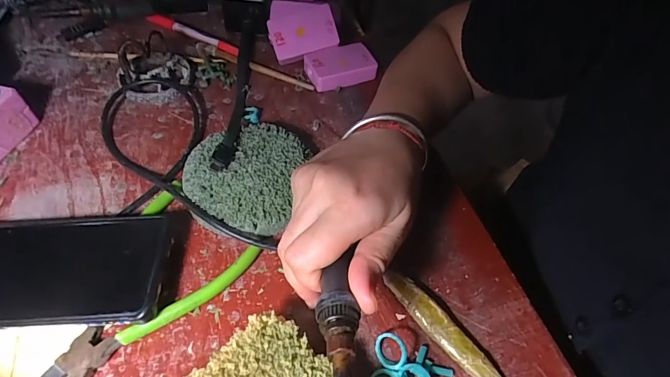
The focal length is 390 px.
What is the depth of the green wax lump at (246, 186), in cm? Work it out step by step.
Opposite edges: (184, 165), (292, 202)
Physical span ≈ 9.3 cm
Apparent span = √((292 - 184)² + (202 - 165)²) = 114 px
Depth = focal length × physical span / apparent span = 390 × 9.3 / 114 = 31.8 cm
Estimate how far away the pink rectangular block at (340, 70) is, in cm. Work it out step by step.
Opposite edges: (306, 74), (375, 59)
Physical span ≈ 7.4 cm
Apparent span = √((375 - 306)² + (74 - 59)²) = 71 px
Depth = focal length × physical span / apparent span = 390 × 7.4 / 71 = 40.6 cm
